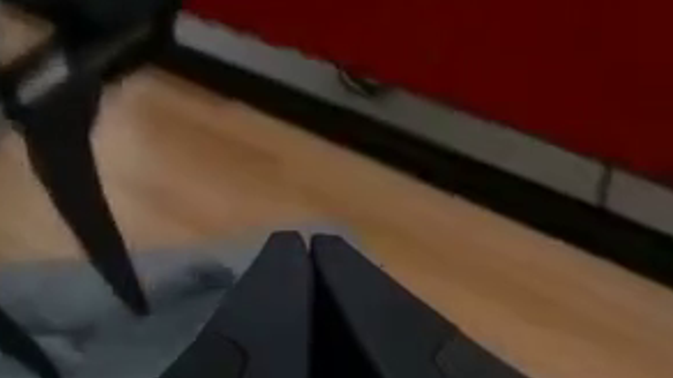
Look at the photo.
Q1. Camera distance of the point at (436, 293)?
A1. approximately 39.7cm

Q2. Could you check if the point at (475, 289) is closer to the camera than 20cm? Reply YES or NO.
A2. NO

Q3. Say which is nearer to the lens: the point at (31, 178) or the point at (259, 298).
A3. the point at (259, 298)

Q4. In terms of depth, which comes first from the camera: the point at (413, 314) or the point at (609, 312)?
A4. the point at (413, 314)

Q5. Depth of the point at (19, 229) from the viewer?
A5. approximately 40.6cm

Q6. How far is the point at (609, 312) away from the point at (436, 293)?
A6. approximately 8.5cm

